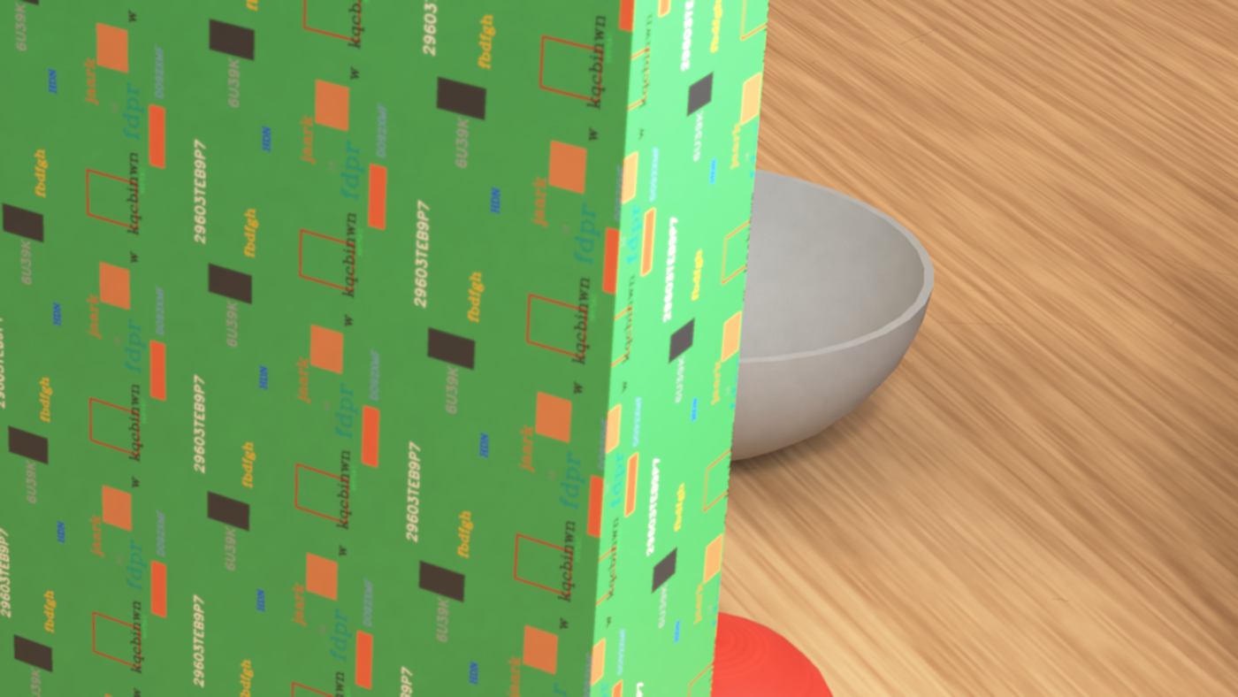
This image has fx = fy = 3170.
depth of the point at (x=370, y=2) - 57.9 centimeters.
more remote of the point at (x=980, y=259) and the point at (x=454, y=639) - The point at (x=980, y=259).
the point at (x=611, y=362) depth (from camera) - 58.2 centimeters.
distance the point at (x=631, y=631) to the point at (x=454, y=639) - 3.5 centimeters.
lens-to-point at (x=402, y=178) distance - 59.0 centimeters.
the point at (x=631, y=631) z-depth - 62.3 centimeters.
